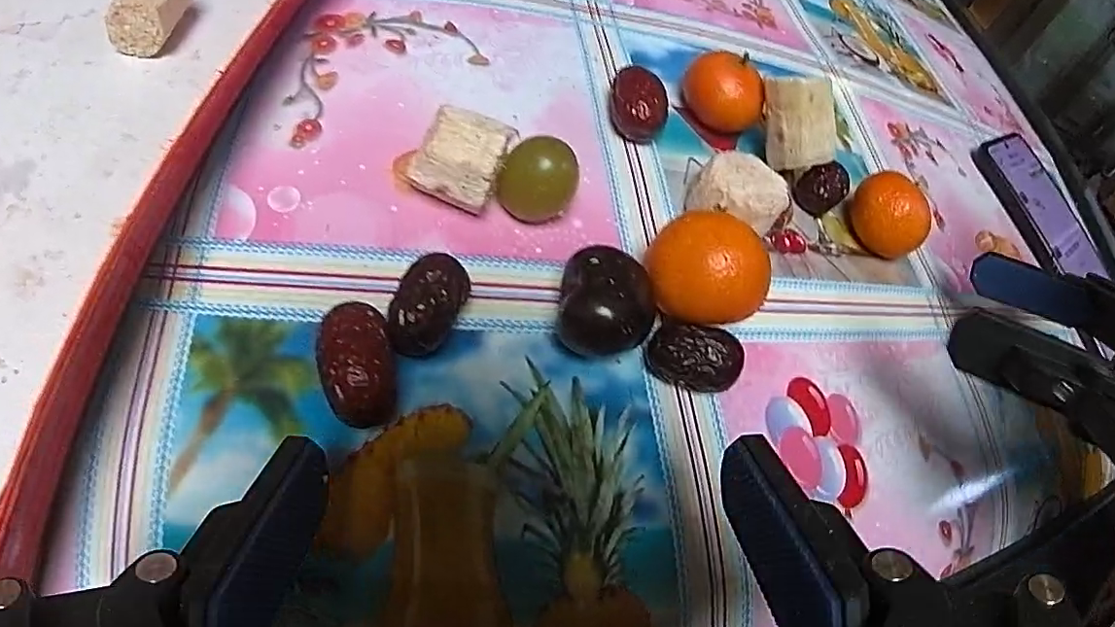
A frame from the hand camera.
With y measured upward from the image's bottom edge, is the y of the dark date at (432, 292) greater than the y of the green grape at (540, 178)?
No.
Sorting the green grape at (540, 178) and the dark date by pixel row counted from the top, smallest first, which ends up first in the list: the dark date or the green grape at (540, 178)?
The green grape.
